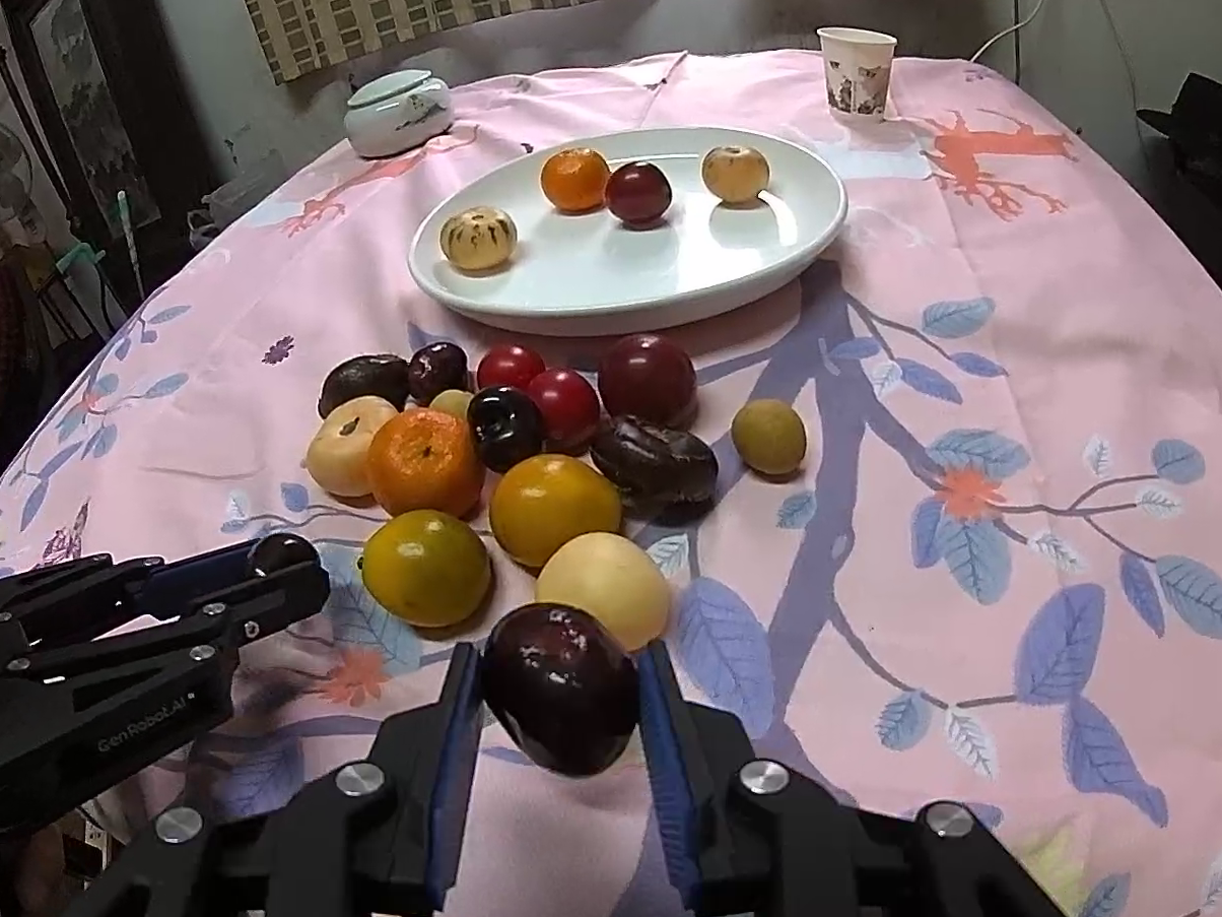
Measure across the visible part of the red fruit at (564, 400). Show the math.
Actual size: about 3.3 cm
Edges: (553, 370), (583, 447)
Size in the image = sqrt((583 - 553)^2 + (447 - 370)^2) = 83 px
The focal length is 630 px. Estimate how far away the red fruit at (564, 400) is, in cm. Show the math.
Distance from the camera = focal length * actual size / size in the image = 630 * 3.3 / 83 = 25.0 cm
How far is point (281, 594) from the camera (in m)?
0.183
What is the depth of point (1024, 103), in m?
0.410
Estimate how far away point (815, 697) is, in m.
0.163
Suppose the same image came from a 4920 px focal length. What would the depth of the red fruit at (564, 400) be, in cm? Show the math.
Distance from the camera = focal length * actual size / size in the image = 4920 * 3.3 / 83 = 195.6 cm
